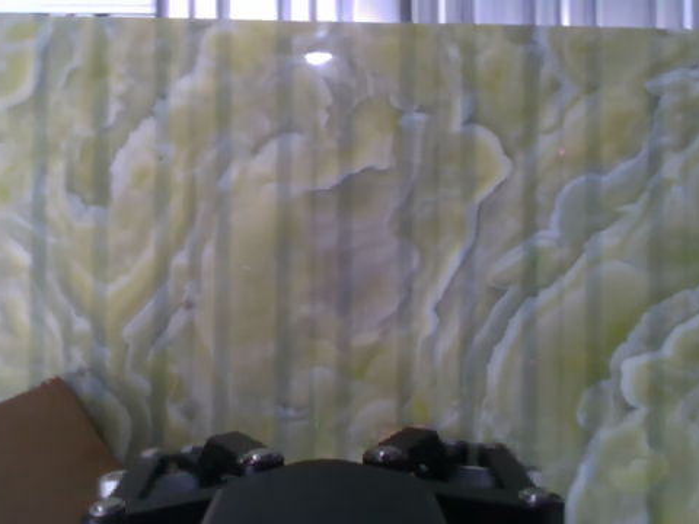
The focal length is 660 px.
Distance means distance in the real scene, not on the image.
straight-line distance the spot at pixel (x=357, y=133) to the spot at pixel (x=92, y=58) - 18 cm
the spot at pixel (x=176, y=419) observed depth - 43 cm
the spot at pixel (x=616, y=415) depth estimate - 42 cm
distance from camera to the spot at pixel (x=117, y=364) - 43 cm
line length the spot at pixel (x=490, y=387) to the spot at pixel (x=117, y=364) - 24 cm
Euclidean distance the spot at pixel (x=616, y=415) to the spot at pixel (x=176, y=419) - 28 cm
